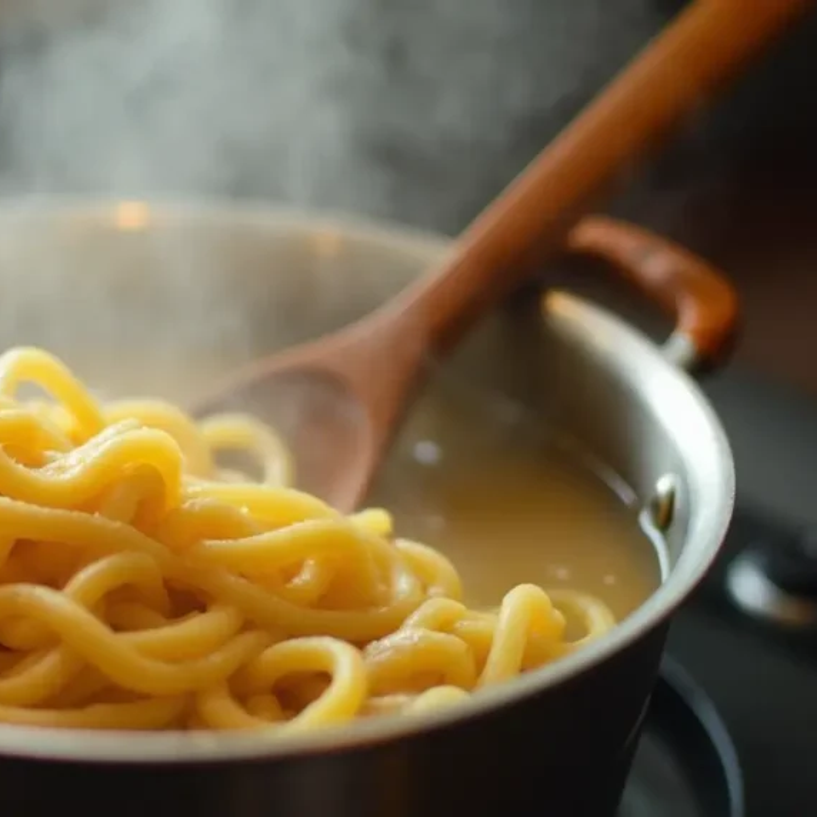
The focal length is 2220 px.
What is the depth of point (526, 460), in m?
0.58
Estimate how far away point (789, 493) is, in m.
0.62
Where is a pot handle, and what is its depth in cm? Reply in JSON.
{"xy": [667, 287], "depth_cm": 54.8}
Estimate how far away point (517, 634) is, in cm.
45.8
